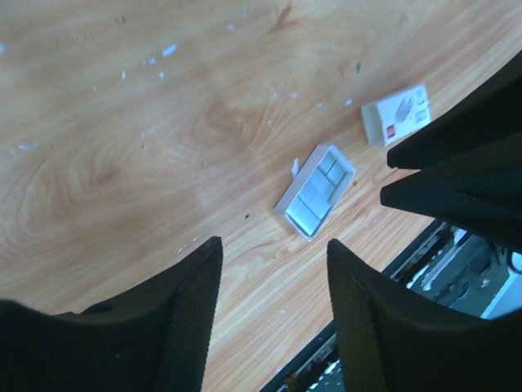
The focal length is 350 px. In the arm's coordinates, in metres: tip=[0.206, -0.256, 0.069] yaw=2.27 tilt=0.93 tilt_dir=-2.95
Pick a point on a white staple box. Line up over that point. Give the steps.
White staple box: at (397, 114)
Where the gripper would land: (213, 221)
Error right in the picture ~ 0.132 m
Error up in the picture ~ 0.072 m
Picture right, in the arm's axes = (cos(yaw), sin(yaw)) = (cos(2.27), sin(2.27)) = (-0.644, 0.765)
Picture up, in the arm's axes = (-sin(yaw), cos(yaw)) = (-0.765, -0.644)
Move = error right * picture right + error up * picture up = 0.132 * (-0.644, 0.765) + 0.072 * (-0.765, -0.644) = (-0.140, 0.055) m
Target = tip + move = (0.206, -0.256) + (-0.140, 0.055) = (0.066, -0.201) m
Distance to move = sqrt((-0.140)**2 + 0.055**2) = 0.150 m
Lined up already (within 0.02 m)? 0.150 >= 0.02, so no
